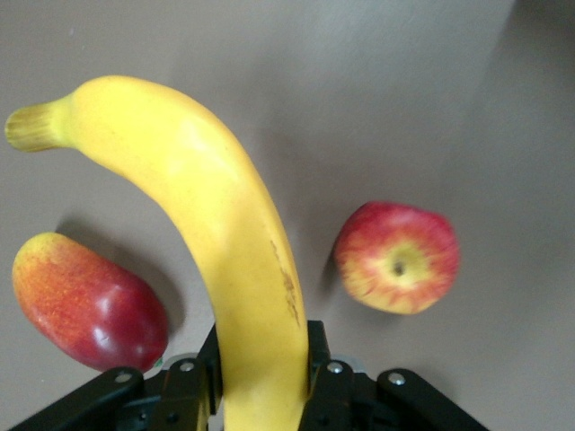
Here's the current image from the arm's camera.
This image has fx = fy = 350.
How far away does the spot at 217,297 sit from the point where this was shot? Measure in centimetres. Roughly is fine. 12
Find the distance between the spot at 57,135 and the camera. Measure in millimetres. 122
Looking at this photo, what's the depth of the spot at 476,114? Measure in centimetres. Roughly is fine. 24
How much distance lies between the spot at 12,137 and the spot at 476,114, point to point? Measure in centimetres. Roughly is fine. 26
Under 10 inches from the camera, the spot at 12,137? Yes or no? Yes
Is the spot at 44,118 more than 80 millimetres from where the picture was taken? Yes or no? Yes
